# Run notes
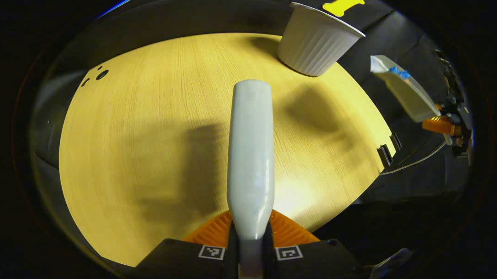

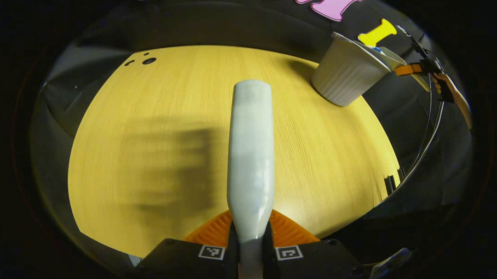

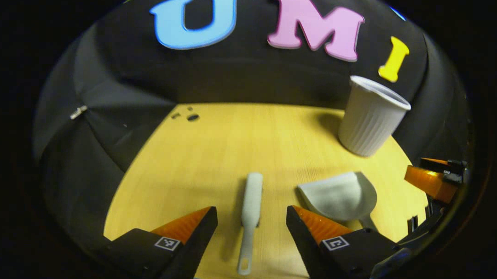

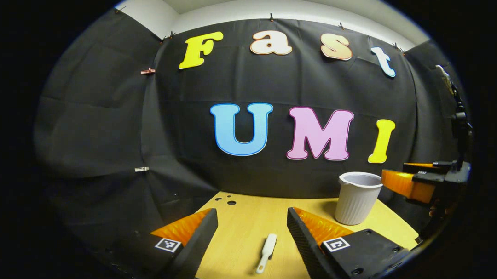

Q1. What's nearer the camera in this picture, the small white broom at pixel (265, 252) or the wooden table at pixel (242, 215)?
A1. the small white broom

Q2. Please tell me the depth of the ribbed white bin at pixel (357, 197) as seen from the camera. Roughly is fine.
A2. 17 inches

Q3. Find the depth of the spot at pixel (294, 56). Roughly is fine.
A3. 26 inches

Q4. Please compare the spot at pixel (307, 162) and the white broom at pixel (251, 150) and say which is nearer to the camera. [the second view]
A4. the white broom at pixel (251, 150)

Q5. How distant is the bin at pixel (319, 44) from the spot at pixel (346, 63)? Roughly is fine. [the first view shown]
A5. 17 inches

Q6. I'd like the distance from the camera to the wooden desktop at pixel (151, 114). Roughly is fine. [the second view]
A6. 10 inches

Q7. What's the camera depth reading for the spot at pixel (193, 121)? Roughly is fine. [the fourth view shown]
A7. 33 inches

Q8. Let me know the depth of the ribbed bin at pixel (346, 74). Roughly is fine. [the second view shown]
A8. 13 inches

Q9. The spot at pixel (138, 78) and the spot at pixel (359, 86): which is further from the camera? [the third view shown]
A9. the spot at pixel (138, 78)

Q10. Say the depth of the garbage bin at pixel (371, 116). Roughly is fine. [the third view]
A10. 12 inches

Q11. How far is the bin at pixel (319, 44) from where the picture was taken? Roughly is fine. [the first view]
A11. 11 inches

